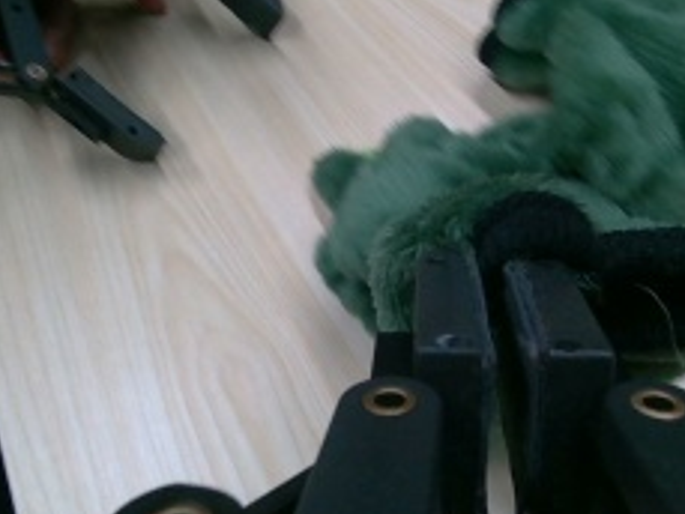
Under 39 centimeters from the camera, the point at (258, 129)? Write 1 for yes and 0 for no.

1

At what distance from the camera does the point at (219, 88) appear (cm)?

29.2 centimeters.

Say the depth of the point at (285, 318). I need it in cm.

21.8 centimeters.

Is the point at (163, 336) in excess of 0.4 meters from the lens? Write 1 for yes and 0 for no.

0

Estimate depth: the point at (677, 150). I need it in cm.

17.7 centimeters.

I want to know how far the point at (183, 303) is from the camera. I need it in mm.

231 millimeters.

